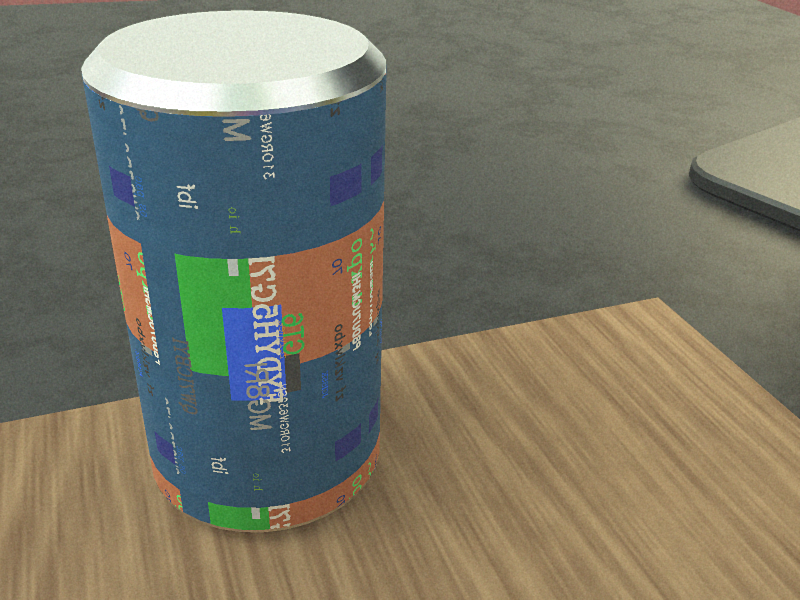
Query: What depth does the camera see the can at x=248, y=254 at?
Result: 174mm
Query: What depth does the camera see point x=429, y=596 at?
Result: 207mm
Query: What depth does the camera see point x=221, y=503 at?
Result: 213mm
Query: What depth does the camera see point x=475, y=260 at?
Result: 355mm
